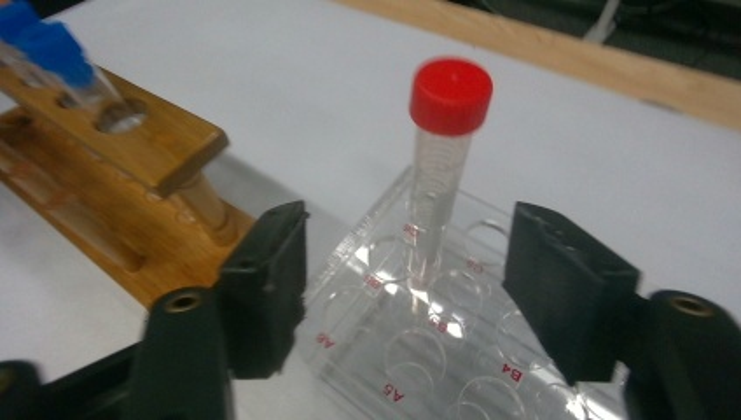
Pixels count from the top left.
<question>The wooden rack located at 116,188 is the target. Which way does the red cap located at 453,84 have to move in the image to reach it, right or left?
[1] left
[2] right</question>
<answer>1</answer>
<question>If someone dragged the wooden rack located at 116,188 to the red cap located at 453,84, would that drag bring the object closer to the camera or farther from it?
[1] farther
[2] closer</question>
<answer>2</answer>
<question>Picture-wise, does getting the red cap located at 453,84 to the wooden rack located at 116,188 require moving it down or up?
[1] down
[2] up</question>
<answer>1</answer>
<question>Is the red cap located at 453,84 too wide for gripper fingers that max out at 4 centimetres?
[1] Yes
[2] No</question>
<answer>2</answer>
